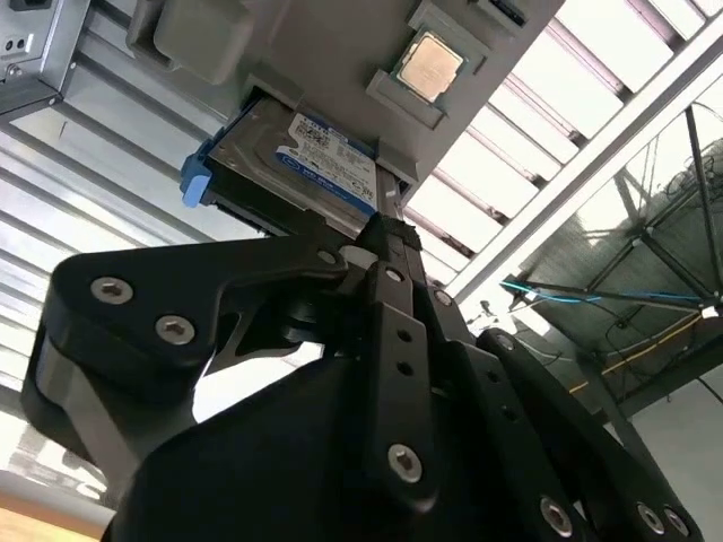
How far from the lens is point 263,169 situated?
0.639ft

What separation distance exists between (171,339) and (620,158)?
35.9 centimetres

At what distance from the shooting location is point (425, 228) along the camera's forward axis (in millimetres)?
373

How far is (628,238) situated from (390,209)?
1.30 meters

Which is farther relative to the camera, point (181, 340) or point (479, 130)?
point (479, 130)

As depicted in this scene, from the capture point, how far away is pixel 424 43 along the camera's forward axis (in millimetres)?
277

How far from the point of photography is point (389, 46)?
287 millimetres

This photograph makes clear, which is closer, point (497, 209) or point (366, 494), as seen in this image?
point (366, 494)

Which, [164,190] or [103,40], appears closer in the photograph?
[103,40]

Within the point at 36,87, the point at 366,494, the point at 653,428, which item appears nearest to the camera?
the point at 366,494

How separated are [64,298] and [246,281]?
3.3 cm

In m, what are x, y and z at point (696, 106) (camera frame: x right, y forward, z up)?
(0.840, 1.104, 0.405)

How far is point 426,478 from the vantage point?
0.208 feet

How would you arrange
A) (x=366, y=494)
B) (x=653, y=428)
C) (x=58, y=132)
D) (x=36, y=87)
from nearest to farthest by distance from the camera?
(x=366, y=494) < (x=36, y=87) < (x=58, y=132) < (x=653, y=428)

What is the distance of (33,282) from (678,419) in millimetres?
1755

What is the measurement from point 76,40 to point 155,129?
0.07 metres

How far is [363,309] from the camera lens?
107mm

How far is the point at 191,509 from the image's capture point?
52mm

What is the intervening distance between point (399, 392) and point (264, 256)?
0.04m

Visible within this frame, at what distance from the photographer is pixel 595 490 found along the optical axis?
0.277ft

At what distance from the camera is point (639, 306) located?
1.39 meters

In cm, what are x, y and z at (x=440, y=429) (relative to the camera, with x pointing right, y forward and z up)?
(1.5, 8.2, -2.9)

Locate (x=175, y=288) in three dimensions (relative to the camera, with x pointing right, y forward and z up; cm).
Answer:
(-3.3, 8.1, -0.4)
